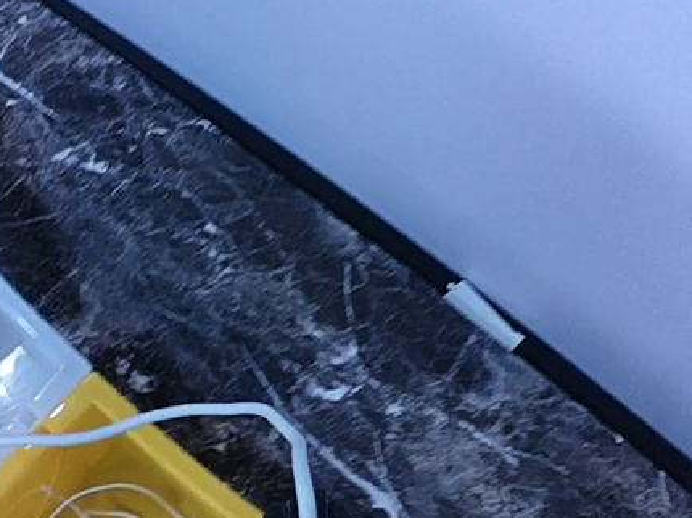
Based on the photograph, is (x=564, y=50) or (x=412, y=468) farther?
(x=412, y=468)

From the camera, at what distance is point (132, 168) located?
1.169ft

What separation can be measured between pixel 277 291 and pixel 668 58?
252 mm

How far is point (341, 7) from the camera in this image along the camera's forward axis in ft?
1.000

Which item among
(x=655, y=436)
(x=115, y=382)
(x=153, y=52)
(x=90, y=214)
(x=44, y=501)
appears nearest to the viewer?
(x=44, y=501)

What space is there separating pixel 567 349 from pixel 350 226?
181 millimetres

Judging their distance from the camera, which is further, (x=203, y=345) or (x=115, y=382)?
(x=203, y=345)

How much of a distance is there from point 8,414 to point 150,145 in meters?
0.209

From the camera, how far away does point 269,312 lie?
1.069 ft

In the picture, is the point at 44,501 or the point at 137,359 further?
the point at 137,359

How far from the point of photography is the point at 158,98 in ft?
1.292

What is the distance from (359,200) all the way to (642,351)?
23.0 centimetres

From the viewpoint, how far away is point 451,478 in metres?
0.297

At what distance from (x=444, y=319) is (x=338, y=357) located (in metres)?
0.077

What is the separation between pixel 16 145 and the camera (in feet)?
1.124

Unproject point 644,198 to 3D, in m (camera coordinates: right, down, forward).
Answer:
(0.161, -0.031, 0.267)

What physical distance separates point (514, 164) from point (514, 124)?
27mm

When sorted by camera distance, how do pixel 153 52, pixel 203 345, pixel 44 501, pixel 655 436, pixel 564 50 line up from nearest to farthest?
pixel 44 501 → pixel 564 50 → pixel 203 345 → pixel 655 436 → pixel 153 52

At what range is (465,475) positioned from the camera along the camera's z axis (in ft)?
0.985

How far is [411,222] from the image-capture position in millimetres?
390

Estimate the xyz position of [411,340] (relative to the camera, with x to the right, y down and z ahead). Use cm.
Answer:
(4.1, 5.0, 33.9)

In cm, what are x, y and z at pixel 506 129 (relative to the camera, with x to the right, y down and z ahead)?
(9.1, -7.2, 29.6)

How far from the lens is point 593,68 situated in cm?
24.2
